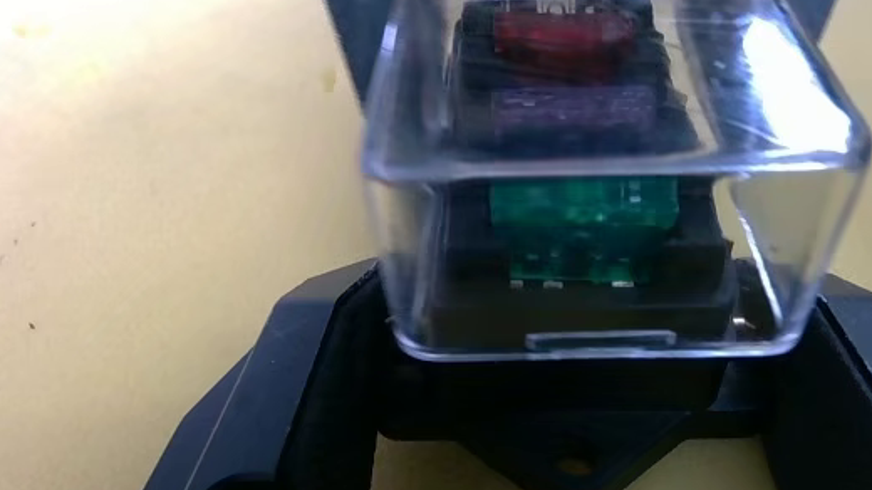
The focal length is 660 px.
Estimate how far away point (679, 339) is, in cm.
7.0
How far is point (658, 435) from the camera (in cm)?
7.8
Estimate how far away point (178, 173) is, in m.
0.147
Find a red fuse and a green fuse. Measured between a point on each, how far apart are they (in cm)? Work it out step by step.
Red fuse: at (582, 49), depth ≈ 7.3 cm
Green fuse: at (570, 230), depth ≈ 6.7 cm
Gap in the image plane ≈ 2.0 cm
Depth gap = 7.3 - 6.7 = 0.6 cm
Straight-line distance = sqrt(gap in the image plane^2 + depth gap^2) = sqrt(2.0^2 + 0.6^2) = 2.1 cm
